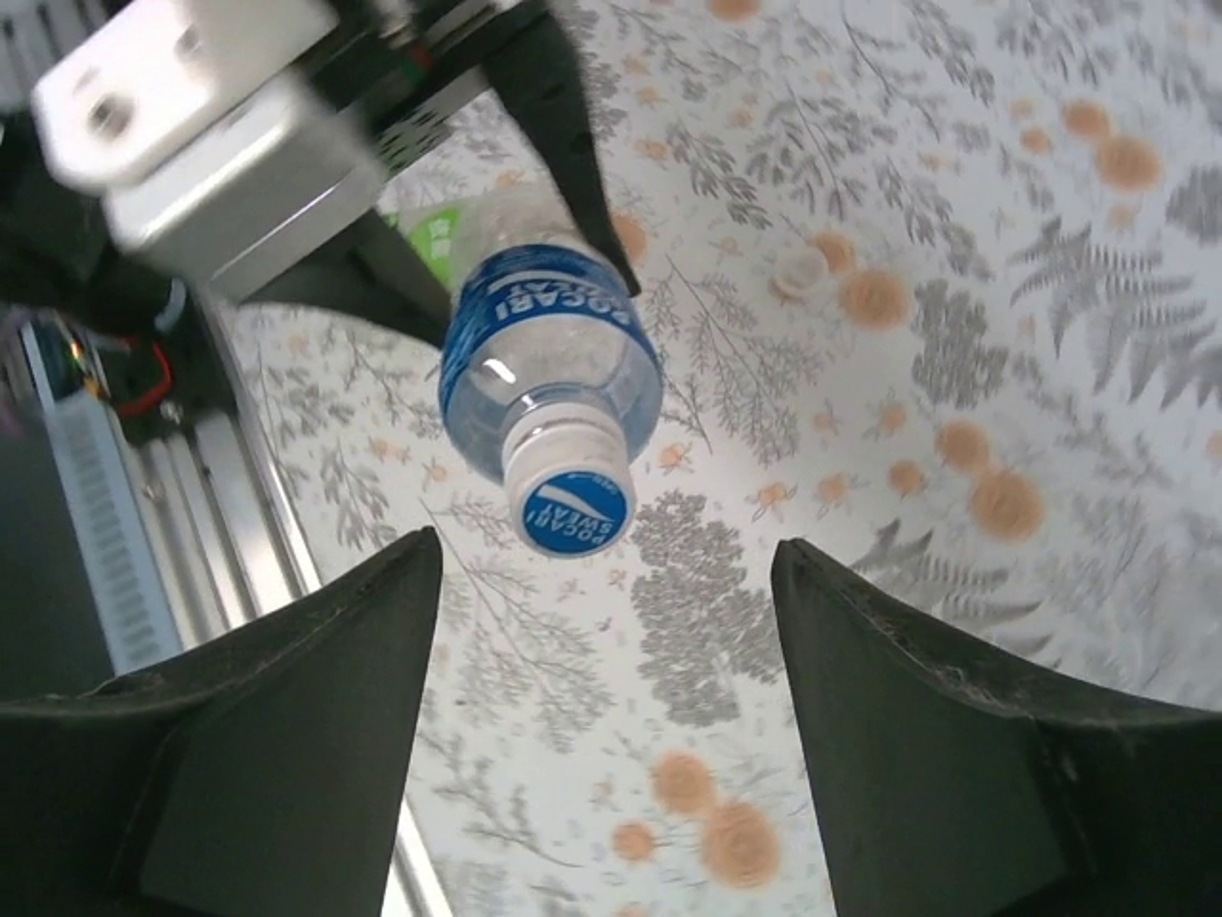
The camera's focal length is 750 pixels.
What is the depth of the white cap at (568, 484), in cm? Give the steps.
Actual size ≈ 3.7 cm
Endpoints: (556, 403), (580, 556)
Size in pixels = √((580 − 556)² + (556 − 403)²) = 155 px
Distance = focal length × actual size ÷ size in pixels = 750 × 3.7 ÷ 155 = 17.9 cm
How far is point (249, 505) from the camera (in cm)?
46.3
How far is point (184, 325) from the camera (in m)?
0.494
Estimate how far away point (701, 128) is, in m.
0.518
